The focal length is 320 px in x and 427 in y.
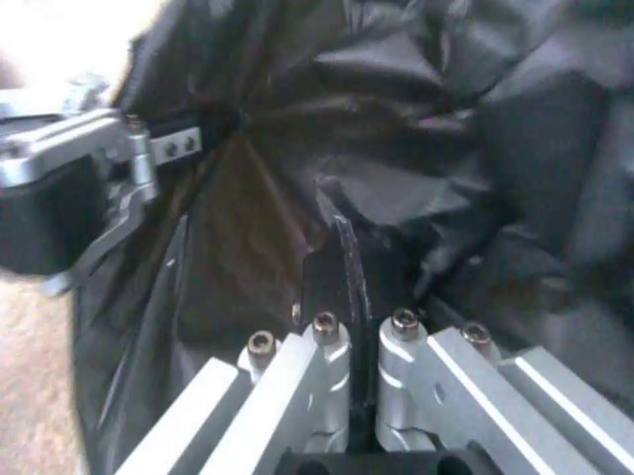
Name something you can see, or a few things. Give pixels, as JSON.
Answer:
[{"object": "trash bag", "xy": [396, 146]}]

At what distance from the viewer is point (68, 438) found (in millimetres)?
446
